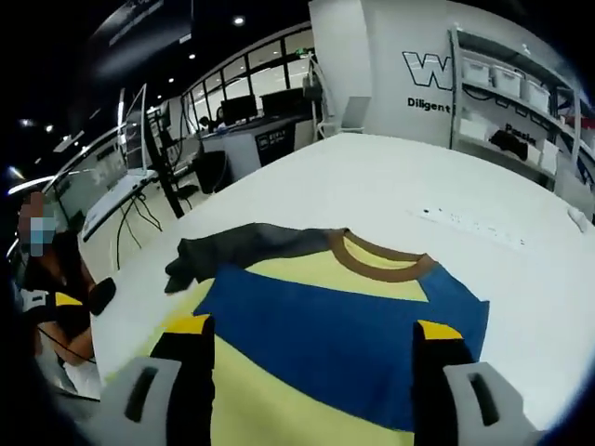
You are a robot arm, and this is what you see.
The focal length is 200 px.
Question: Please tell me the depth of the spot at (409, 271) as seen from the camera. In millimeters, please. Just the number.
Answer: 209

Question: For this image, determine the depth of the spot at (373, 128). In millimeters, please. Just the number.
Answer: 2156

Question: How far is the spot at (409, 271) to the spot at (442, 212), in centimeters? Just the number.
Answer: 17.5

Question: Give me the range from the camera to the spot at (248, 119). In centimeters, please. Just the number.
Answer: 230.6

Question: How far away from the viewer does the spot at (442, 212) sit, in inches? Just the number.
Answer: 11.7

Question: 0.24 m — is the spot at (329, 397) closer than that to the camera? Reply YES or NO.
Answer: YES

